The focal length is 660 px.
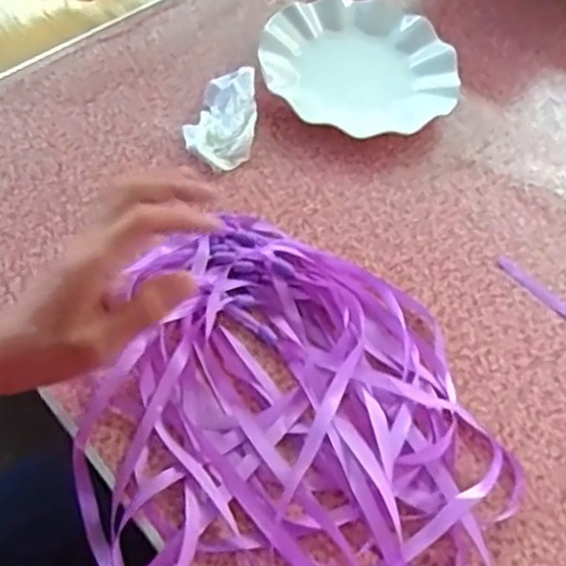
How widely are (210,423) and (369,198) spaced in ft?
0.742

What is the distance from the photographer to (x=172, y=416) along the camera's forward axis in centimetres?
44.4

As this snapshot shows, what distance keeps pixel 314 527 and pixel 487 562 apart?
0.343 feet

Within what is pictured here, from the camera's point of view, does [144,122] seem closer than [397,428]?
No

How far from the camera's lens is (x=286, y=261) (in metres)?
0.492

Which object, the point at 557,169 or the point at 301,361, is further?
the point at 557,169

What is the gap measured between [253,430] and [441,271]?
0.193 meters

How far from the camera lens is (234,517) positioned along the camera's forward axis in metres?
0.422

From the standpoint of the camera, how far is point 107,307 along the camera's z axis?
1.258 ft

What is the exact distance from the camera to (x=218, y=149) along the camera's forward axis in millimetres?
551

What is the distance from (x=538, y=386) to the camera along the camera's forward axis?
1.608ft

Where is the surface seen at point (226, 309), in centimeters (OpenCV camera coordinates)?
(-4.0, 1.6, 48.2)

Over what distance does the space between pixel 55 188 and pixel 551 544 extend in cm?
42.4

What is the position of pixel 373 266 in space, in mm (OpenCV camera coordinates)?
(70, -16, 522)

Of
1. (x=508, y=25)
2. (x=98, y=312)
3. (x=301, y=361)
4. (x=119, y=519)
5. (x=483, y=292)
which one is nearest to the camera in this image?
(x=98, y=312)

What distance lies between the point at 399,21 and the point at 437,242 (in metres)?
0.255

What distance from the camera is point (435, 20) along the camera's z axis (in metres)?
0.678

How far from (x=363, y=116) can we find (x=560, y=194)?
0.182 metres

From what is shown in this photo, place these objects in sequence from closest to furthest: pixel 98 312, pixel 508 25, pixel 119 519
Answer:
pixel 98 312
pixel 119 519
pixel 508 25

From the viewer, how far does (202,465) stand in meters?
0.432

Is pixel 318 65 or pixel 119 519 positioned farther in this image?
pixel 318 65

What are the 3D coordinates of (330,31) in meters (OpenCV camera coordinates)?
(0.047, -0.251, 0.632)

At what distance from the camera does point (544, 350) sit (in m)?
0.504
